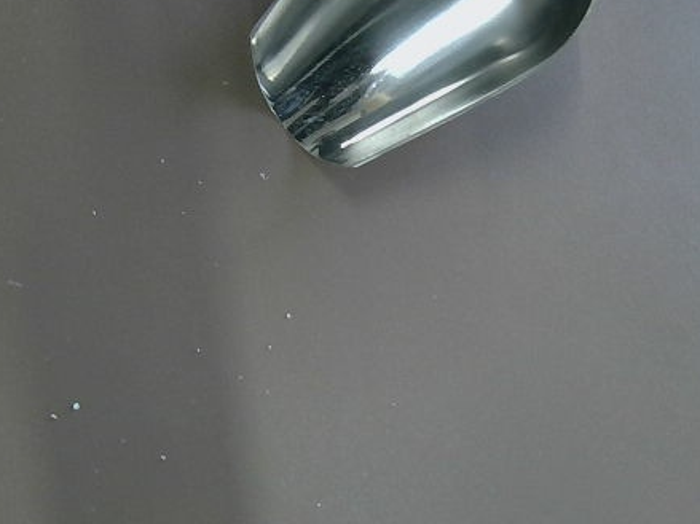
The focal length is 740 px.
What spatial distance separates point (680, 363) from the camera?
327 mm

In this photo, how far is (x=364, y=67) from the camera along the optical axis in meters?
0.297

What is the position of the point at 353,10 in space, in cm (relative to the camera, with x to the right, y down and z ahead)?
(0.1, -10.0, 29.1)

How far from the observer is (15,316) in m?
0.326

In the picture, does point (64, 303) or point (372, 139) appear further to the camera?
point (64, 303)

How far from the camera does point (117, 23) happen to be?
0.315m

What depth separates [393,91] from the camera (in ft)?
0.974

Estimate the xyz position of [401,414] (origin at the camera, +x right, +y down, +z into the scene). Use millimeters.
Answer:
(23, 68, 329)

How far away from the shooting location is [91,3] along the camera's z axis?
31.4 cm

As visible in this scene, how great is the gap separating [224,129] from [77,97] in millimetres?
64

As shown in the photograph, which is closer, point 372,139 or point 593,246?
point 372,139

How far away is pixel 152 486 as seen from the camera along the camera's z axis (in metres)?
0.332

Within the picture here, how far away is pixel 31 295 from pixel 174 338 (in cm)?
6.5

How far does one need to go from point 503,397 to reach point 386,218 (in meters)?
0.095

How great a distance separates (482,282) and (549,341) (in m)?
0.040

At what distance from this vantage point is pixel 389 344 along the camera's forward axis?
0.327 m

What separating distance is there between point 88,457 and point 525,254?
0.213 meters

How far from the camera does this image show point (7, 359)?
32.8 cm

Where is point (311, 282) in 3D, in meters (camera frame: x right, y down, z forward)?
(-0.017, 0.009, 0.324)

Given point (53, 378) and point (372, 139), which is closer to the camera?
point (372, 139)

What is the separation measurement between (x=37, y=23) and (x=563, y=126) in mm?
231
